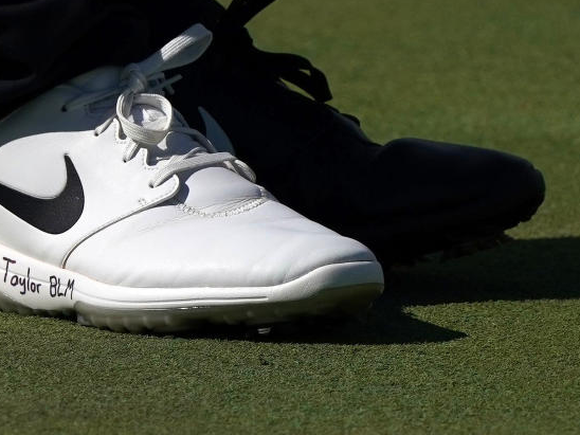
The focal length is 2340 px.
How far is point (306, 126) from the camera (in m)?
1.497
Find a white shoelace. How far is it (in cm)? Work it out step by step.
Pixel: (148, 95)
Endpoints: (140, 61), (188, 169)
Apparent size = sqrt((188 - 140)^2 + (169 - 61)^2) = 118 px
Physical size: about 7.1 cm
Distance = focal length * physical size / apparent size = 2340 * 7.1 / 118 = 140.8 cm
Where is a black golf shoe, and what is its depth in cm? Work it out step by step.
Pixel: (342, 156)
Endpoints: (189, 67), (504, 238)
Apparent size = sqrt((504 - 189)^2 + (238 - 67)^2) = 358 px
Physical size: about 22.7 cm
Distance = focal length * physical size / apparent size = 2340 * 22.7 / 358 = 148.4 cm
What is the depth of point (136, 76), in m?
1.408
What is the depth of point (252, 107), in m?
1.489
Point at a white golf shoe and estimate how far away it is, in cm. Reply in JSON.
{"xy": [126, 216], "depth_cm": 136.6}
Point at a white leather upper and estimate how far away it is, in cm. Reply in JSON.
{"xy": [128, 207], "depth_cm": 136.7}
